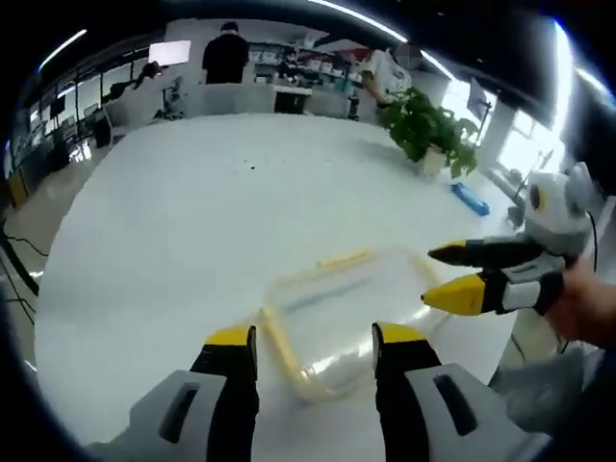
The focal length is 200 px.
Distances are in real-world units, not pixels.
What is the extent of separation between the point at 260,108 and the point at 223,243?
0.876 metres

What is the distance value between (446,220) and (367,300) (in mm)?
360

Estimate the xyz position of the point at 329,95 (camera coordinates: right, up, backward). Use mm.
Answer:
(196, 1698, -2154)

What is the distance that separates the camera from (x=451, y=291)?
0.402ft

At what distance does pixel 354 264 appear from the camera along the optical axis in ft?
0.940

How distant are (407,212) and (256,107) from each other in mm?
860

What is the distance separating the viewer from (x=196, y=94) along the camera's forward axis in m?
0.670

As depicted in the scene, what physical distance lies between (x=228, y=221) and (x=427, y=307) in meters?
0.327

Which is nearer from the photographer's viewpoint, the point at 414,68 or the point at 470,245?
the point at 470,245

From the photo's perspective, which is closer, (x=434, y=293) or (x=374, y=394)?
(x=434, y=293)

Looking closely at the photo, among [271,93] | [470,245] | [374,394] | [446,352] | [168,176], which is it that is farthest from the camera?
[271,93]

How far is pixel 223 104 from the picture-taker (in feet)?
2.493

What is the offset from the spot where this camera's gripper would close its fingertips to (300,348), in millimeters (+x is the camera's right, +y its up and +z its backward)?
(-11, -71, -61)

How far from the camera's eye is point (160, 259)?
0.710ft

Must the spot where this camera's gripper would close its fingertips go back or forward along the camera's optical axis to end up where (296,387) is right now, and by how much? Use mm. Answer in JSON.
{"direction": "forward", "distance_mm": 29}

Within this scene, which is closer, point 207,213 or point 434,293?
point 434,293

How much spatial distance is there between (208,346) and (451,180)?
975mm

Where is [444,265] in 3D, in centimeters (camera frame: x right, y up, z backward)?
(24.4, -6.4, -32.4)

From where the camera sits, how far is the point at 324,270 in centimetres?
26.7

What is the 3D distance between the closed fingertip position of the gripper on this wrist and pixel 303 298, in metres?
0.111

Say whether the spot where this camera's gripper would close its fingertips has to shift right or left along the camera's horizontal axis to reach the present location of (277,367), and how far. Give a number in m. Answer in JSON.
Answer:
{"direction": "left", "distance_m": 0.033}

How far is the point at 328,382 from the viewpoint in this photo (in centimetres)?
16.2

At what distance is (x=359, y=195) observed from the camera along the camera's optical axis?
1.412ft

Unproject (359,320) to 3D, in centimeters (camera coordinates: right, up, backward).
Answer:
(5.4, -10.6, -22.3)

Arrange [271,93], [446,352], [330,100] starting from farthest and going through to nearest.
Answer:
[330,100], [271,93], [446,352]

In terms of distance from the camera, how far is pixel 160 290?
18.7 centimetres

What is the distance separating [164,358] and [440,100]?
19.950ft
